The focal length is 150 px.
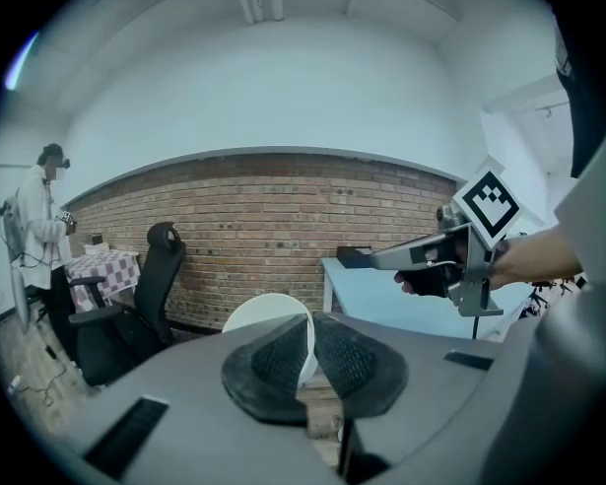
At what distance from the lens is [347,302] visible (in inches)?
19.32

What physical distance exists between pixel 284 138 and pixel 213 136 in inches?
17.20

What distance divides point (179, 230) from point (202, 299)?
565mm

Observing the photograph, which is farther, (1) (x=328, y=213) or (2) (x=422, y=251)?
(1) (x=328, y=213)

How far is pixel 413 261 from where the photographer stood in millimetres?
147

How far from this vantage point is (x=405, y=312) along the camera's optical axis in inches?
15.45

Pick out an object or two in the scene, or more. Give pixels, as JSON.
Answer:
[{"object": "cup", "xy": [263, 312]}]

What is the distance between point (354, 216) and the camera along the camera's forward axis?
3.137 feet

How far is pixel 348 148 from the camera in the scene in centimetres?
74.3

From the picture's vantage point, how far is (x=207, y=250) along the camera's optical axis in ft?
3.16

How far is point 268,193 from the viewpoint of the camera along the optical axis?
2.986ft

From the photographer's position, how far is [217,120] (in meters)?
0.68

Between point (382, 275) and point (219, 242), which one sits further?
point (219, 242)

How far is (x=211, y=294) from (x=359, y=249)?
1.13 metres

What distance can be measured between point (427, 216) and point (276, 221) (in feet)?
3.84

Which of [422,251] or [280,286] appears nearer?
[422,251]

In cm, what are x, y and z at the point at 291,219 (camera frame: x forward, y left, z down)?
(94.7, 7.6, -14.9)

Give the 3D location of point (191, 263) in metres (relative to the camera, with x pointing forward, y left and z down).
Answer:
(0.976, 0.841, 0.163)
